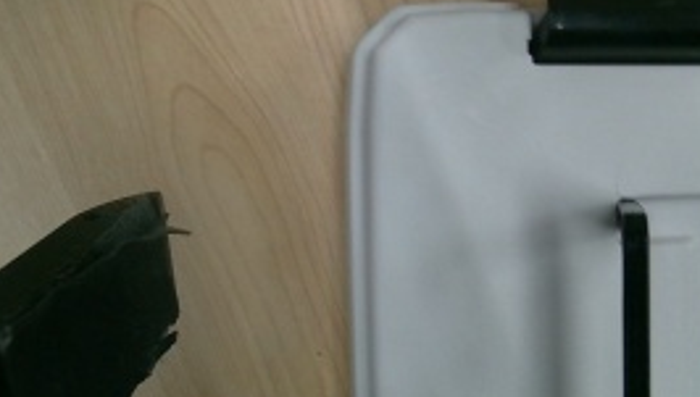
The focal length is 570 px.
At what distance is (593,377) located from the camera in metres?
0.18

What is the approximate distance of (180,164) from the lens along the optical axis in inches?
7.70

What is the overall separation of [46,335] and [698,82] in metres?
0.19

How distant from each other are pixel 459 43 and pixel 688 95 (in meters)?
0.08

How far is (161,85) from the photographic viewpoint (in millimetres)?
193

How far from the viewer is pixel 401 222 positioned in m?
0.18

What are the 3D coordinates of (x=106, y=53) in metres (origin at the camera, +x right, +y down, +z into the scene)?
(-0.078, -0.047, 0.192)

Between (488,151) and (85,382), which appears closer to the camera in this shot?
(85,382)

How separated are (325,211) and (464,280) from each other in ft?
0.17

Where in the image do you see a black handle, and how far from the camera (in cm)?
(635, 348), 17.4 cm

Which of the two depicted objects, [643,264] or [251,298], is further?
[251,298]

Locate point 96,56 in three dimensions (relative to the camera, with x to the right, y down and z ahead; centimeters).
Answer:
(-8.1, -4.6, 19.2)

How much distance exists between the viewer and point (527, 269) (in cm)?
18.0

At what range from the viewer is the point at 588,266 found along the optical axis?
0.18m

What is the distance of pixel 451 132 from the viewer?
17.4cm

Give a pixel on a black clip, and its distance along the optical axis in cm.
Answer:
(638, 6), 16.5 cm

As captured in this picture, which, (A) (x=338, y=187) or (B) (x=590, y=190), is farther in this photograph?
(A) (x=338, y=187)

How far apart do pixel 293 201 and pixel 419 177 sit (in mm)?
47

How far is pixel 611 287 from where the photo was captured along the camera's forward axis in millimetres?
182
